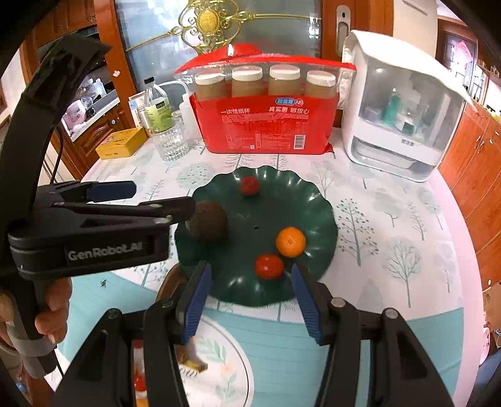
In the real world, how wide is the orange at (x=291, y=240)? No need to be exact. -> Around 4 cm, I'd say.
